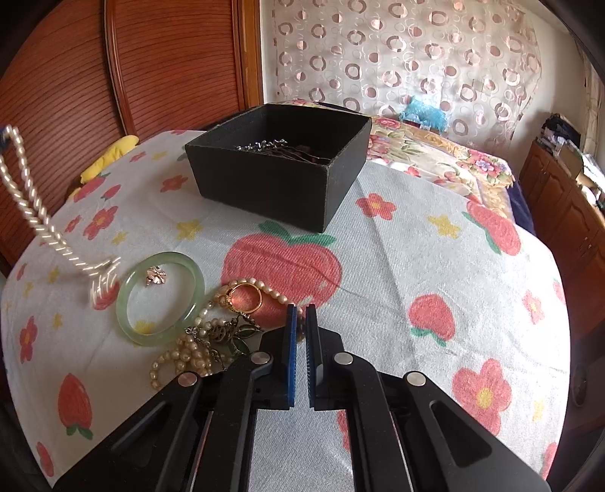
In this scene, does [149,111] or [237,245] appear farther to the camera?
[149,111]

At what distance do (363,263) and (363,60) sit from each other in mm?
2012

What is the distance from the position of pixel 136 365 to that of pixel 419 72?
212.0 centimetres

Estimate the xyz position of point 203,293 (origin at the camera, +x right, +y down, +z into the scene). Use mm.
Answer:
(-63, 25, 140)

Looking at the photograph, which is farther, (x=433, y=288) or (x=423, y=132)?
(x=423, y=132)

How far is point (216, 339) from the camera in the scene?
0.116 metres

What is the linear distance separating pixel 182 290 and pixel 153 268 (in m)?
0.033

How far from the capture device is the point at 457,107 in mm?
1243

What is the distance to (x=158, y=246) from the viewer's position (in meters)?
0.167

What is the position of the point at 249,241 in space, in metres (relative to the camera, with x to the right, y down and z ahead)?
(-0.038, -0.010, 0.168)

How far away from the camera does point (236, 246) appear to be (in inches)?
6.52

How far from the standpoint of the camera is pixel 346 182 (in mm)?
182

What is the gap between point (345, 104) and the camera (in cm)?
171.0

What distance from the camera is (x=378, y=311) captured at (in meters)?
0.132

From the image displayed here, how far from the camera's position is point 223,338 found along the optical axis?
11.7 cm

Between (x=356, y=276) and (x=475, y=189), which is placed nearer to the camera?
(x=356, y=276)

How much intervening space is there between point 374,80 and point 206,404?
2104mm
